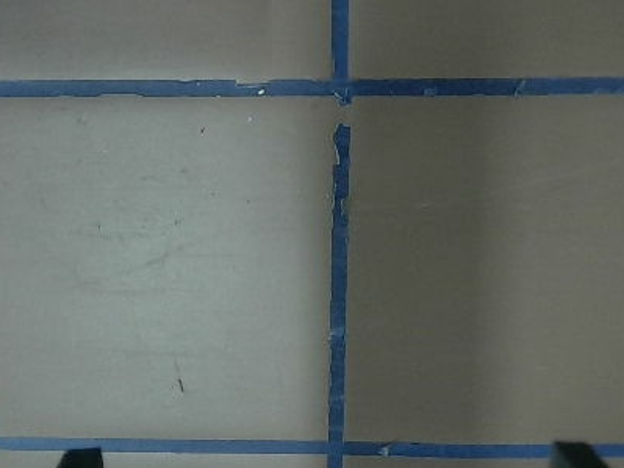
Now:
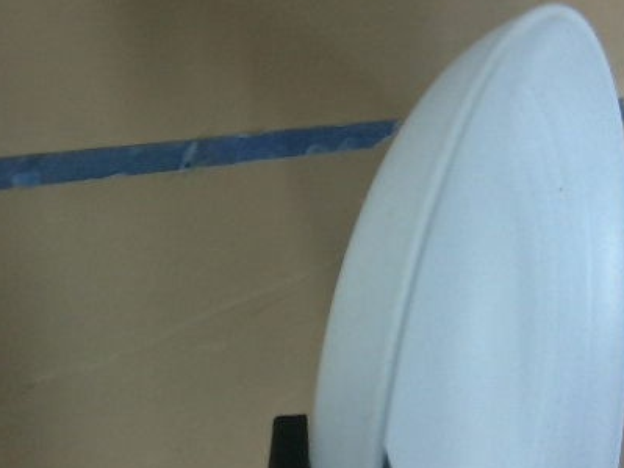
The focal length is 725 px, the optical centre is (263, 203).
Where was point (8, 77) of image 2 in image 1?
[429, 37]
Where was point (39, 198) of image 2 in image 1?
[435, 102]
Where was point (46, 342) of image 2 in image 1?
[428, 183]
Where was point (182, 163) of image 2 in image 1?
[516, 91]
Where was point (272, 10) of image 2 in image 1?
[579, 4]
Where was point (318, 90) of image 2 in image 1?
[604, 52]
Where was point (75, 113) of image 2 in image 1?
[460, 58]
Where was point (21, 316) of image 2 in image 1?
[417, 166]
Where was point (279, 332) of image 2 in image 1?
[565, 203]
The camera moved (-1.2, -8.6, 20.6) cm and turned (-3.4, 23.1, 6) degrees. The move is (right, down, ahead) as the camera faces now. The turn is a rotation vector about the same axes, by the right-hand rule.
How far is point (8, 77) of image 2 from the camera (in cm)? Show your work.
In image 1: (429, 37)
Lens distortion: small
Without the rotation = (429, 37) rotated by (3.4, -23.1, -6) degrees = (112, -10)
Shift in x = 112 - 8 = 104 px
Pixels from centre = 112 - 263 = -151 px
Depth = (focal length * move right - pixels from centre * move ahead) / shift = (725 * (-1.2) - (-151) * 20.6) / 104 = (-870 - (-3110.6)) / 104 = 2240.6 / 104 = 21.5 cm
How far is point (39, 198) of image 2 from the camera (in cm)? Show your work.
In image 1: (435, 102)
Lens distortion: small
Without the rotation = (435, 102) rotated by (3.4, -23.1, -6) degrees = (125, 56)
Shift in y = 56 - 198 = -142 px
Pixels from centre = 56 - 203 = -147 px
Depth = (focal length * move down - pixels from centre * move ahead) / shift = (725 * (-8.6) - (-147) * 20.6) / (-142) = (-6235 - (-3028.2)) / (-142) = -3206.8 / (-142) = 22.6 cm
